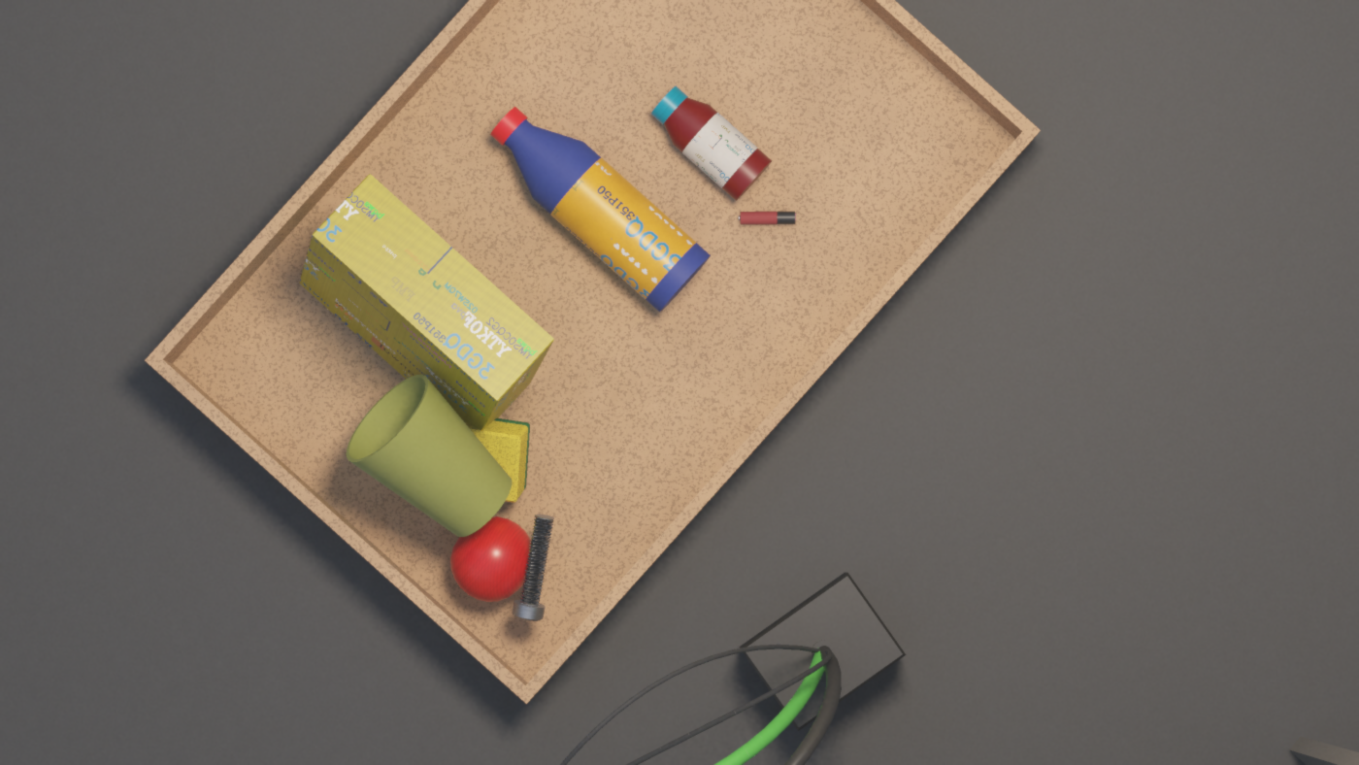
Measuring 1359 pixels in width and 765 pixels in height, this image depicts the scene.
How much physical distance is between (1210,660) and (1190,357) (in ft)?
0.790

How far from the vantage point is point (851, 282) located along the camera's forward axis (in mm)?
3805

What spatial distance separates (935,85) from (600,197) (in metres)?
0.288

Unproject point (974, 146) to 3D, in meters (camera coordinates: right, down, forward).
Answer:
(0.234, -0.188, 3.809)

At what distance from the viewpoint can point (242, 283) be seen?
3795 mm

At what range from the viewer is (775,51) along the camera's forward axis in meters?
3.812

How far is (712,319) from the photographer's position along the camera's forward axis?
3804 mm

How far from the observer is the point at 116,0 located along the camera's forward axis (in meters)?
3.818

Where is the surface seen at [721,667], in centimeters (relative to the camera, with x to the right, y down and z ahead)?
(3.3, 22.6, 379.7)

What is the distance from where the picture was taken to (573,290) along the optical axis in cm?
380.5

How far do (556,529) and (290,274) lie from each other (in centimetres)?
29.3

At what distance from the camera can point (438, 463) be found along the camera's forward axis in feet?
12.037

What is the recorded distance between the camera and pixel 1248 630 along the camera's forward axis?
12.457ft

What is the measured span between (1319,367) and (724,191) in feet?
1.617
